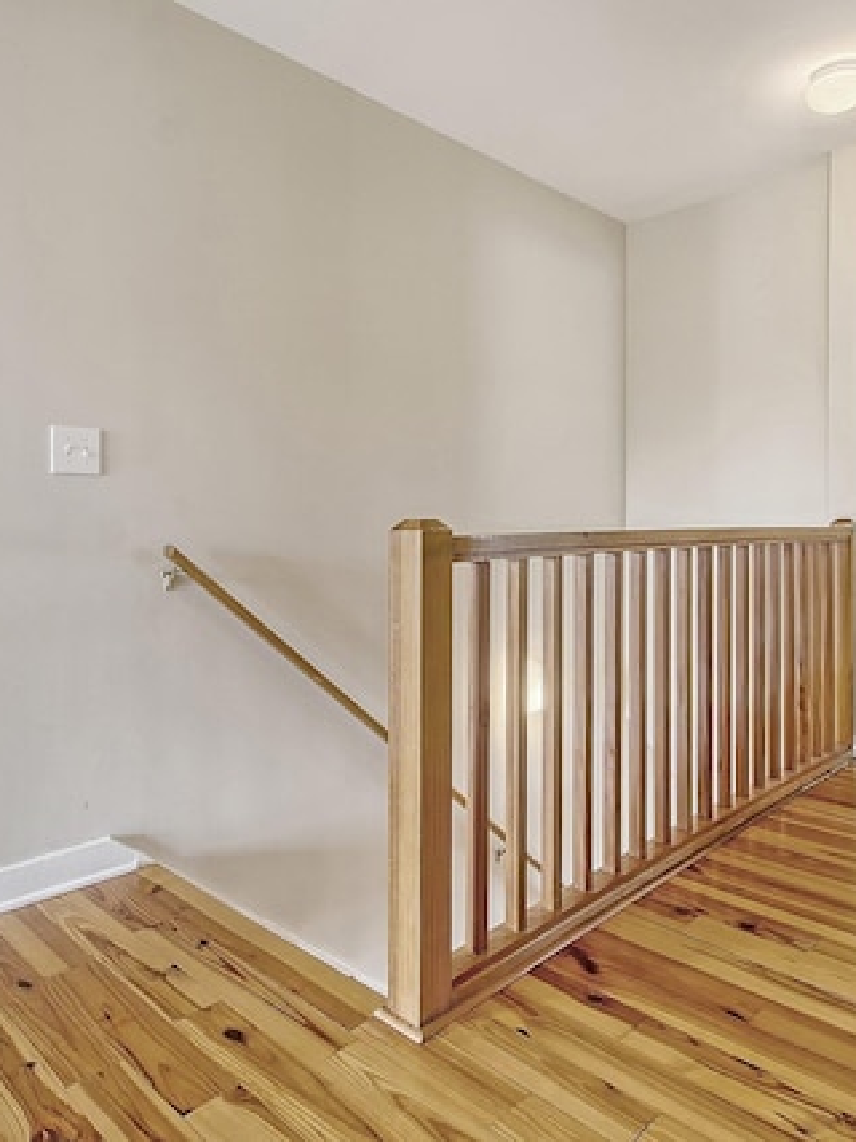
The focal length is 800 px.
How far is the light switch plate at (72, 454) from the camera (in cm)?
197.9
